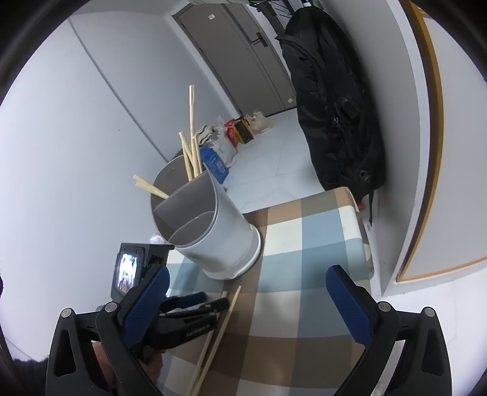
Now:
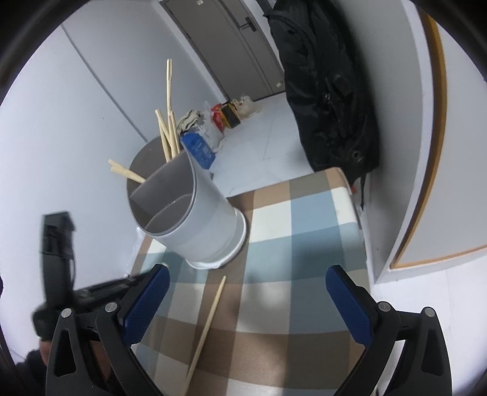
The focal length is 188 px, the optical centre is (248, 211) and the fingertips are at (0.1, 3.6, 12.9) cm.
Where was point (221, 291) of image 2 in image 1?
[236, 299]
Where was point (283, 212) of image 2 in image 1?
[295, 228]
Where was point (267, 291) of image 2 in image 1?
[278, 300]
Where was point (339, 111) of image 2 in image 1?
[347, 134]
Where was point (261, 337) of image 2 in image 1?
[271, 340]
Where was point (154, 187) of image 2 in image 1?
[177, 203]
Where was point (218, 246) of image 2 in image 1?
[235, 258]
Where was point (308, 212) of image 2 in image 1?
[317, 228]
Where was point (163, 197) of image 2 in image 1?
[186, 213]
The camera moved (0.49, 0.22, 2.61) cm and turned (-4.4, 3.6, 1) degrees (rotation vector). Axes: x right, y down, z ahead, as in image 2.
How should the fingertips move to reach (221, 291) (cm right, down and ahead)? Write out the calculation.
Same point in image 1: (236, 299)
Lens distortion: small
Corrected for the turn = (236, 299) rotated by (4.4, -3.6, -1) degrees = (226, 283)
Disparity in y = 283 − 291 = -8 px, too small to triangulate
Depth by eye ≈ 23.2 cm
Right of the camera ≈ -3.7 cm
Down from the camera ≈ 10.8 cm
Offset = (right, down, depth) − fingertips = (-3.7, 10.8, 23.2) − (0.1, 3.6, 12.9) = (-3.8, 7.2, 10.3) cm
Would closing now pinch that exact spot? no
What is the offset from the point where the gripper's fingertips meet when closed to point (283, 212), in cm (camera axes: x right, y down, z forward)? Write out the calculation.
Same point in image 1: (295, 228)
Lens distortion: small
Corrected for the turn = (295, 228) rotated by (4.4, -3.6, -1) degrees = (283, 213)
Disparity in y = 213 − 212 = 1 px, too small to triangulate
Depth by eye ≈ 27.0 cm
Right of the camera ≈ 5.1 cm
Down from the camera ≈ 0.3 cm
Offset = (right, down, depth) − fingertips = (5.1, 0.3, 27.0) − (0.1, 3.6, 12.9) = (5.0, -3.3, 14.1) cm
Would closing now pinch that exact spot? no
